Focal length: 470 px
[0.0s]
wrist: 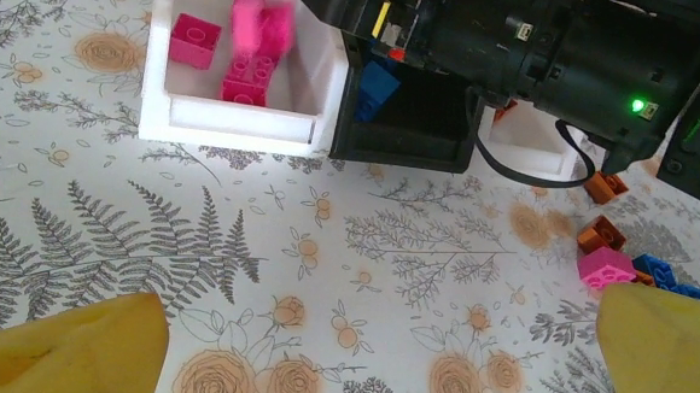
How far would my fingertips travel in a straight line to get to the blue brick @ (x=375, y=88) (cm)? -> approx 30 cm
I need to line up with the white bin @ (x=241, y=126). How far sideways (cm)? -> Estimate: 8 cm left.
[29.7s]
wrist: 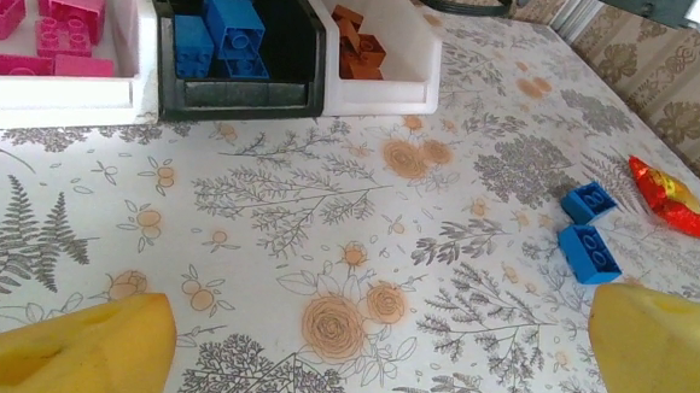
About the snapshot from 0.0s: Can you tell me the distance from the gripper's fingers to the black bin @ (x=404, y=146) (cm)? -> Close to 26 cm.
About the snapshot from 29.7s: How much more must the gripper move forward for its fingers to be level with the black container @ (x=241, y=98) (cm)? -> Estimated 24 cm.
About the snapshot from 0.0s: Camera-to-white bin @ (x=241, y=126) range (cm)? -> Approximately 30 cm.
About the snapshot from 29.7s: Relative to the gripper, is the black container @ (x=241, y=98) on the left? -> Yes.
